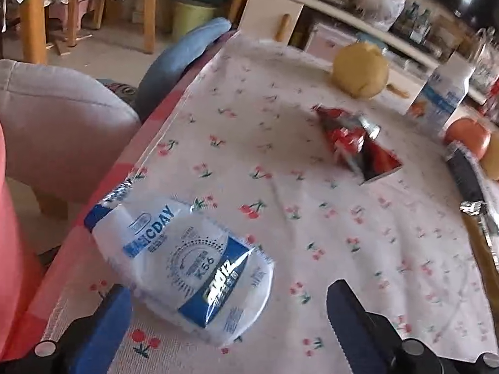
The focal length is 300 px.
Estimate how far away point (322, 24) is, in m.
1.105
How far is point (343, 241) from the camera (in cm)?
19.6
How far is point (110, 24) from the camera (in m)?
1.418
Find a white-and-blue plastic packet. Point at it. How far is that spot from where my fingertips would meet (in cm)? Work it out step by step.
Where the fingertips would meet: pixel (227, 286), depth ≈ 13.1 cm
White-and-blue plastic packet: pixel (179, 262), depth ≈ 12.6 cm
Forward = object depth - fingertip depth = 12.6 - 13.1 = -0.5 cm
Right of the fingertips ≈ -2.1 cm
Down from the fingertips ≈ -1.1 cm
Distance = √(forward² + right² + down²) = √((-0.5)² + (-2.1)² + (-1.1)²) = 2.4 cm
